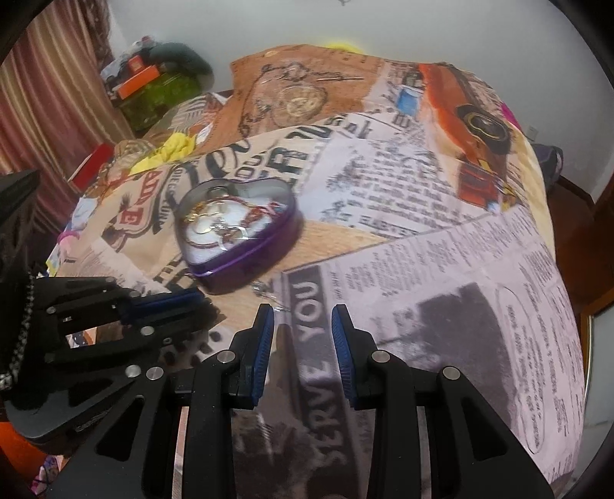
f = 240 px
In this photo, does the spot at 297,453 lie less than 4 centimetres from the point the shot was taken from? no
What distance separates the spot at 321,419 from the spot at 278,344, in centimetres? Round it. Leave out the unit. 5
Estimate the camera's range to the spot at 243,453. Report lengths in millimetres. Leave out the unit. 89
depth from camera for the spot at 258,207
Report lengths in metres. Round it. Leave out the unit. 0.18
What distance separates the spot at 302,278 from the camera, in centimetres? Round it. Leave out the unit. 17
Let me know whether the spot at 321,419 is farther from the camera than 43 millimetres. yes
